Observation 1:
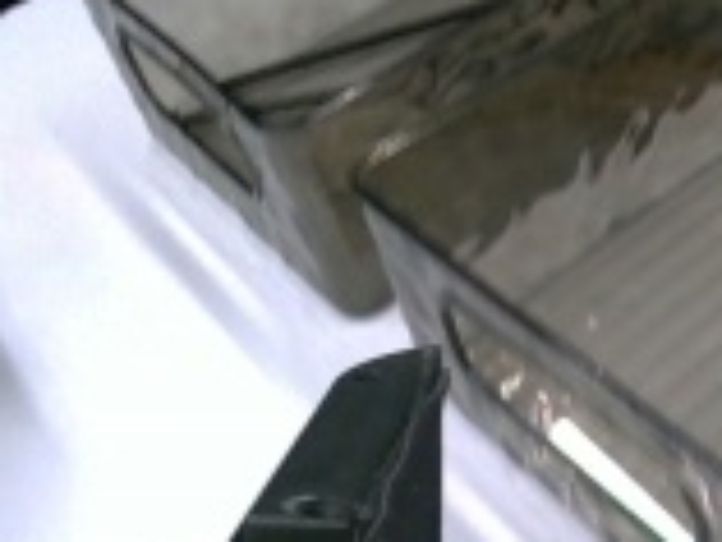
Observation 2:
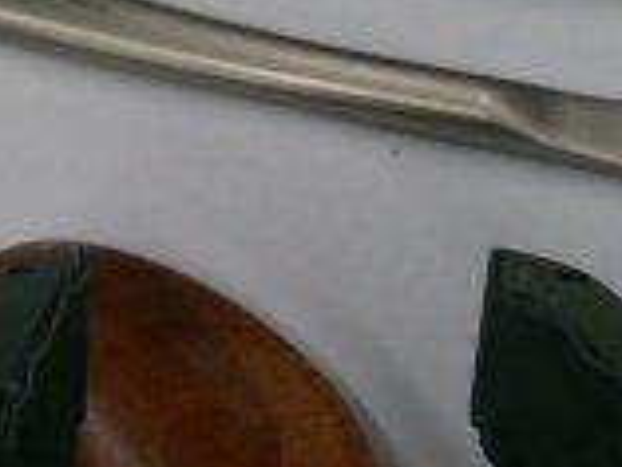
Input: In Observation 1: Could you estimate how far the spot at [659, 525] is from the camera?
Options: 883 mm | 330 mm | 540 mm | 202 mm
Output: 202 mm
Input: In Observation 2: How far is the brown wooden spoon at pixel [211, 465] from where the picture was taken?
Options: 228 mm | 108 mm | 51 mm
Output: 108 mm
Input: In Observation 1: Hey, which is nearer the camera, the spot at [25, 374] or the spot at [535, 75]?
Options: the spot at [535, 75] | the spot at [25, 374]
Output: the spot at [535, 75]
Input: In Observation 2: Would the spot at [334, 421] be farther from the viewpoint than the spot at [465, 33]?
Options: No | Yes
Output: No
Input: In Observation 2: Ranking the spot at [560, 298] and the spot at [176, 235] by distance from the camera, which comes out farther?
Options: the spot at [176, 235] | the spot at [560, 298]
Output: the spot at [176, 235]
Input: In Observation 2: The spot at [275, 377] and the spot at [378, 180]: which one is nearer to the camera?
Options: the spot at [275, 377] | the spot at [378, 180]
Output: the spot at [275, 377]
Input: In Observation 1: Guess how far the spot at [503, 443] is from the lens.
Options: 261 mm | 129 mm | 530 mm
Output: 261 mm
